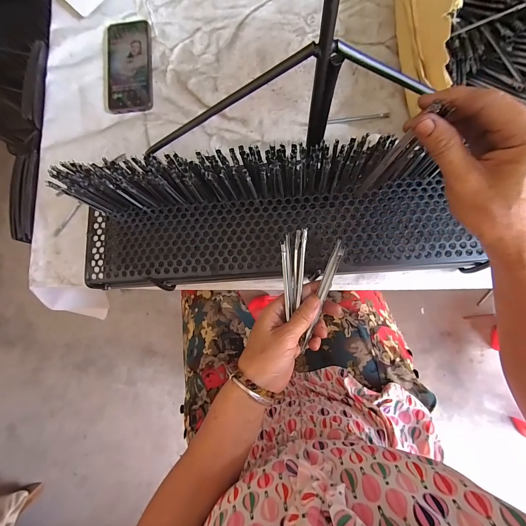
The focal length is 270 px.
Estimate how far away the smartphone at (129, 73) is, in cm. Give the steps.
Edges: (128, 21), (131, 112)
Actual size across the view ≈ 15.7 cm
Size in the image = √((131 - 128)² + (112 - 21)²) = 91 px
Depth = focal length × actual size / size in the image = 270 × 15.7 / 91 = 46.6 cm
